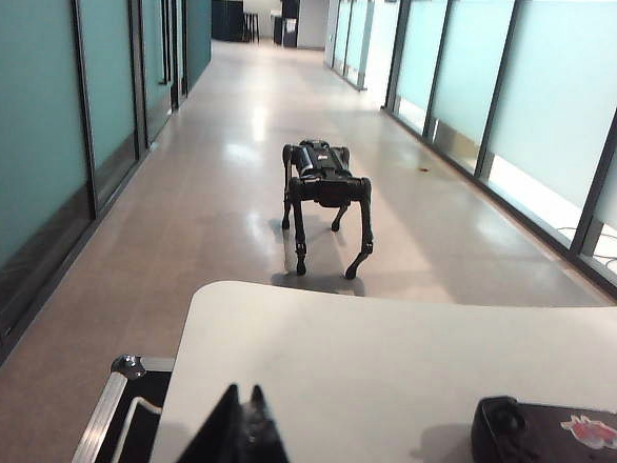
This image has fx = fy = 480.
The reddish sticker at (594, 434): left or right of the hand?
right
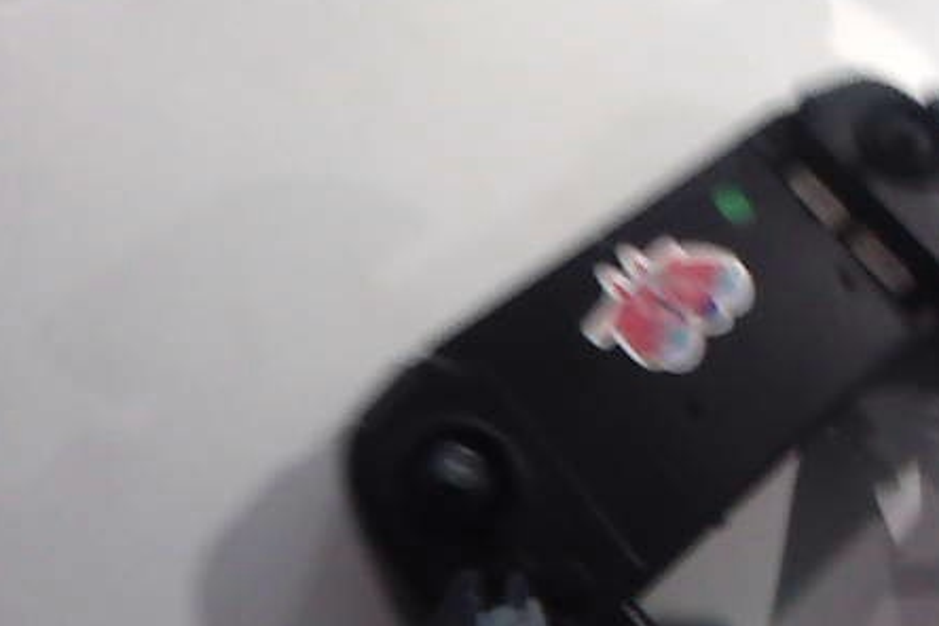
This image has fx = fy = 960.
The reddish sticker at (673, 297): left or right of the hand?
right
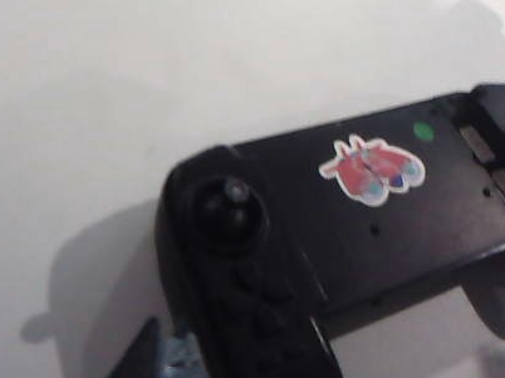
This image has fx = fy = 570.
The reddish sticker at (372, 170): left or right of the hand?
right
